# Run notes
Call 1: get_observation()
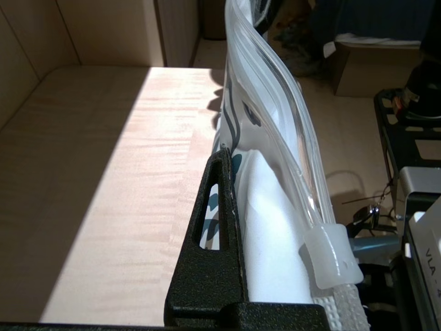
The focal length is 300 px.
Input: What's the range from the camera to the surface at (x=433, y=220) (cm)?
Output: 41.2 centimetres
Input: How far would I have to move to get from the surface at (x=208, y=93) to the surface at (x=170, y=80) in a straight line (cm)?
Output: 6.1 centimetres
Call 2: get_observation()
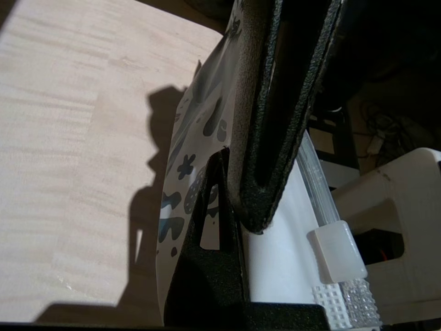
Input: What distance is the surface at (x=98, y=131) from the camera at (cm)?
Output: 22.9 centimetres
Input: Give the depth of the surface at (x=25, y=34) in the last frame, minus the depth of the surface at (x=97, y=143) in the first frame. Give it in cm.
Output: -9.4 centimetres
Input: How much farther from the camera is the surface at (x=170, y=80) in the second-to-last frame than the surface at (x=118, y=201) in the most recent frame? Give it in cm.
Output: 19.7 centimetres
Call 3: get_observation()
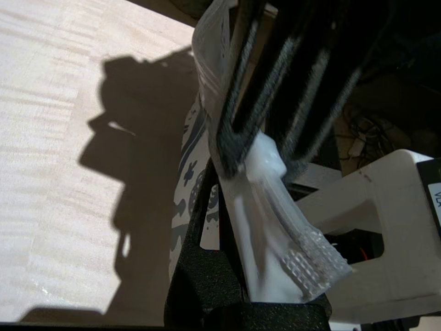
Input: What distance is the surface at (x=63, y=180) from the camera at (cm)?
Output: 20.0 centimetres
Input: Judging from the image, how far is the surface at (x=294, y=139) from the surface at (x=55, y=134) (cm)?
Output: 18.9 centimetres
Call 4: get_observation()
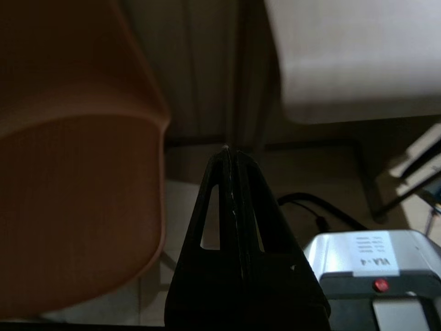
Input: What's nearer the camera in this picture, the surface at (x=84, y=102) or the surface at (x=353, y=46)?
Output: the surface at (x=353, y=46)
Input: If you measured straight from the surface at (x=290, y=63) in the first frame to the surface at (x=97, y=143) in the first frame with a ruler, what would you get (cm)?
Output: 143.3 centimetres
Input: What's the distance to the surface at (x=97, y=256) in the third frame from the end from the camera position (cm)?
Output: 19.0 centimetres
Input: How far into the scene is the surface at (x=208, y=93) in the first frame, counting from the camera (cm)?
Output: 38.9 centimetres
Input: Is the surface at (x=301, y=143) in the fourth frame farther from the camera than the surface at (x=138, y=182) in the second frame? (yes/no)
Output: yes
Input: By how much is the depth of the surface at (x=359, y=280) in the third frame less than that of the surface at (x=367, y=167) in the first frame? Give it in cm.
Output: 86.1 centimetres
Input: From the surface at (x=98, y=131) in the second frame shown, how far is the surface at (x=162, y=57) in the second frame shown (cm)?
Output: 10.5 centimetres
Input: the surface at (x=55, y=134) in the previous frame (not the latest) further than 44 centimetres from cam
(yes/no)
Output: no
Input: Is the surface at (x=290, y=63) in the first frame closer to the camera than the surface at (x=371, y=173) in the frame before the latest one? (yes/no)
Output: no
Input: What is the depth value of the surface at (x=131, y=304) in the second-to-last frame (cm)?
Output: 18.4 centimetres
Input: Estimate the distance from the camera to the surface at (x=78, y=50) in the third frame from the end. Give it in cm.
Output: 25.4 centimetres
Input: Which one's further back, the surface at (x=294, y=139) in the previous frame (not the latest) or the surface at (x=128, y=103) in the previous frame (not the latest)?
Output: the surface at (x=128, y=103) in the previous frame (not the latest)
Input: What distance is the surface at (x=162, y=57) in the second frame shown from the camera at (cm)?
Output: 29.0 centimetres
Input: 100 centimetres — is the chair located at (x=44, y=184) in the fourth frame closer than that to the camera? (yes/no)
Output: yes
